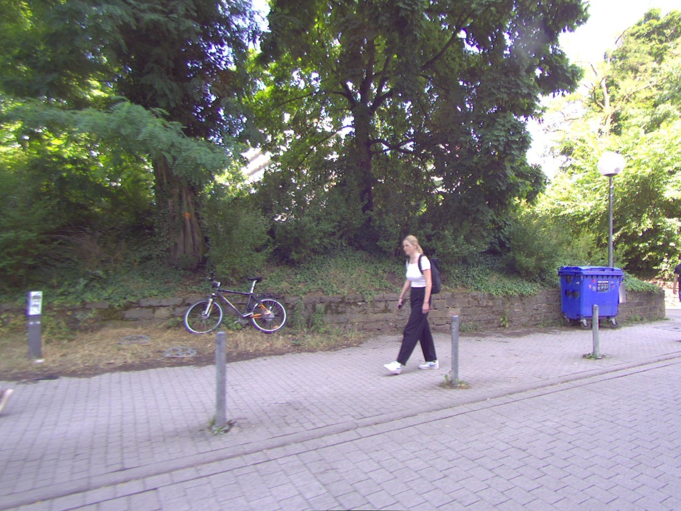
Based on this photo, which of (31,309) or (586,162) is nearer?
(31,309)

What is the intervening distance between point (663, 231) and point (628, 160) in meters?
2.89

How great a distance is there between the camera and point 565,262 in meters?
9.27

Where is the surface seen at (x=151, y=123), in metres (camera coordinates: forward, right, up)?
(4.92, -2.15, 1.44)

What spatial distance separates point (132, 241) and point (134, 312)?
2.01 m

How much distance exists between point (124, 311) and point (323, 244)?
4138 millimetres

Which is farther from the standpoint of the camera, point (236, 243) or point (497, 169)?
point (497, 169)

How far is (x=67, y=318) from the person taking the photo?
22.2 feet

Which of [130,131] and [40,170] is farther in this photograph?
[40,170]

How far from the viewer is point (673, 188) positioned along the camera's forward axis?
1418 cm

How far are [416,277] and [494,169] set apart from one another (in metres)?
4.18

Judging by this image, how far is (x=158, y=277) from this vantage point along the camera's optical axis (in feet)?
24.9

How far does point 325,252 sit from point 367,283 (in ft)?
4.72

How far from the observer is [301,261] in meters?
8.67

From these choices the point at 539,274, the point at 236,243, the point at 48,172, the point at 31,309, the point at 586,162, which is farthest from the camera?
the point at 586,162

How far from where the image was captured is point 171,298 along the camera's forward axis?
711 cm

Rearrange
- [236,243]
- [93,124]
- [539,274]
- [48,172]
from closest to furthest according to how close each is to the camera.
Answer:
[93,124], [236,243], [48,172], [539,274]

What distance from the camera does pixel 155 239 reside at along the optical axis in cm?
838

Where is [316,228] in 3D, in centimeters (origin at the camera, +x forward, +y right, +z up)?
(895, -50, 54)

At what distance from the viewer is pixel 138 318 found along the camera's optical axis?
275 inches

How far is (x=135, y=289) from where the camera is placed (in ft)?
23.2

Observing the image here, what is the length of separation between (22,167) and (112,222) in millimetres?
1950

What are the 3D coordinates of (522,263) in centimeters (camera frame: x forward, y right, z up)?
(980, 435, -19)
